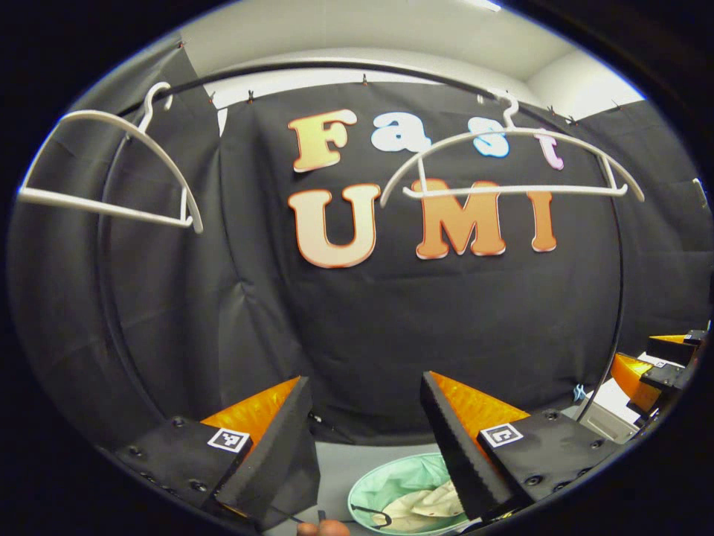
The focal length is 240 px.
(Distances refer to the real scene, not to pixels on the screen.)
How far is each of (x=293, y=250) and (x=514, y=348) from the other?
0.972 m

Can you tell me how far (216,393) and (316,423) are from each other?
56.1 centimetres

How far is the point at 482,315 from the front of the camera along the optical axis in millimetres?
814

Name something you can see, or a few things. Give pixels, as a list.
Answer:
- mint-green laundry hamper [391, 480]
- cream garment [432, 502]

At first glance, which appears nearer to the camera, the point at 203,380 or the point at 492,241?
the point at 203,380

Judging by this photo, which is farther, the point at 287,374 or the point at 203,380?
the point at 287,374

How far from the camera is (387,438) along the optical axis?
906mm

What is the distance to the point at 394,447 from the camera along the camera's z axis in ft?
2.855

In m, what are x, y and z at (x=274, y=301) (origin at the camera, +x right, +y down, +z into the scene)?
(-0.312, 0.142, 0.858)

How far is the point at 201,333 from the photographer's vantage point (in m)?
0.600

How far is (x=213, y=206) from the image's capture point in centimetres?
75.6

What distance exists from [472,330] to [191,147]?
4.517 ft

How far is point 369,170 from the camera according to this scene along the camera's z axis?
763mm

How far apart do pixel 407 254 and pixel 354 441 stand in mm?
1059

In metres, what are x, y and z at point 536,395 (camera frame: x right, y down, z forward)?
(0.886, 0.714, 0.755)

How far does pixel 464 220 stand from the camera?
76.3cm

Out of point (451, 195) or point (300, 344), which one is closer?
point (451, 195)

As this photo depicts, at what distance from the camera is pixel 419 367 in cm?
89.8
